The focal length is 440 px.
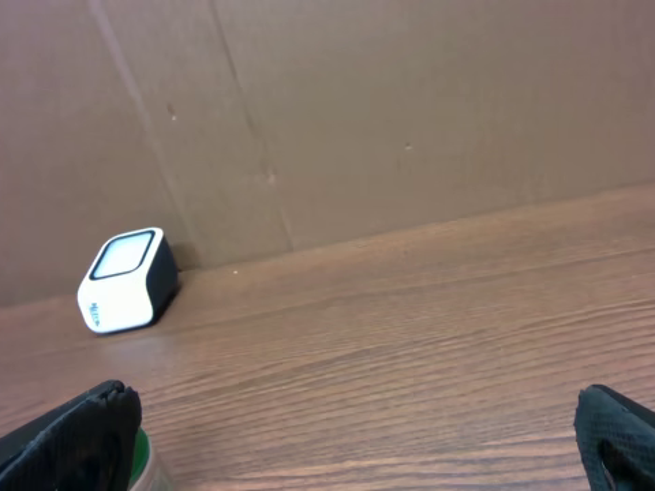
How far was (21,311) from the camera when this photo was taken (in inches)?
28.93

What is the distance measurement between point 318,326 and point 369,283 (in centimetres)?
9.1

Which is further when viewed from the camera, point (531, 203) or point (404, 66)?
point (531, 203)

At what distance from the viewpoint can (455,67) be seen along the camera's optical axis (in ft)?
1.76

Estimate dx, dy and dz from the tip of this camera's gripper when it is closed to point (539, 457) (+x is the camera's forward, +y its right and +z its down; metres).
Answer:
(0.172, 0.126, 0.099)

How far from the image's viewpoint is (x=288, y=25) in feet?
1.77

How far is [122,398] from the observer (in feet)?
0.29

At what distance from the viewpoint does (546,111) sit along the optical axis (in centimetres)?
54.5

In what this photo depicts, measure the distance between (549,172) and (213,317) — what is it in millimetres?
478

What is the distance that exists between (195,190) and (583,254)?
510 millimetres

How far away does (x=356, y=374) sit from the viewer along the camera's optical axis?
1.266 ft

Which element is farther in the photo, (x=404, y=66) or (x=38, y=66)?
(x=38, y=66)

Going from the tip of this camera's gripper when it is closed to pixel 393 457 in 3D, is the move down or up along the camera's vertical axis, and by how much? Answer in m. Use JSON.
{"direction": "down", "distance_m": 0.111}

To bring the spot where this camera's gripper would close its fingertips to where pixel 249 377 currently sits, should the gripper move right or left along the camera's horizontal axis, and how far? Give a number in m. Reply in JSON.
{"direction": "left", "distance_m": 0.081}

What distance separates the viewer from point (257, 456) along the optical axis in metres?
0.34

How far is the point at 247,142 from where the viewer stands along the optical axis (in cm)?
61.0

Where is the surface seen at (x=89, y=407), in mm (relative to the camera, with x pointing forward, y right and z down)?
(82, -42, 29)

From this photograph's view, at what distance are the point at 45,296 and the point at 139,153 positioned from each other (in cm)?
32.3

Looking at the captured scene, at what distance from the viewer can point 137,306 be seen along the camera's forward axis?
1.826 feet

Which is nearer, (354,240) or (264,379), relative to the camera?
(264,379)

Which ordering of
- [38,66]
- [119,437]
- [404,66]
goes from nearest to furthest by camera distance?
[119,437]
[404,66]
[38,66]

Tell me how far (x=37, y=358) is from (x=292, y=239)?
0.35 metres

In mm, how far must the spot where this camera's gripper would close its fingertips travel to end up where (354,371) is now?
307

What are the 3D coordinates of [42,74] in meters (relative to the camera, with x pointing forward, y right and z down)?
(0.601, -0.366, -0.222)

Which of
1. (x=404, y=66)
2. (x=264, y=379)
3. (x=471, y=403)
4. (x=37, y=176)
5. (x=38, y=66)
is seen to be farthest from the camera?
(x=37, y=176)

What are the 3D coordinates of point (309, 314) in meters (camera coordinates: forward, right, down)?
(0.497, -0.019, 0.077)

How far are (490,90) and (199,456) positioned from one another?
51.0 cm
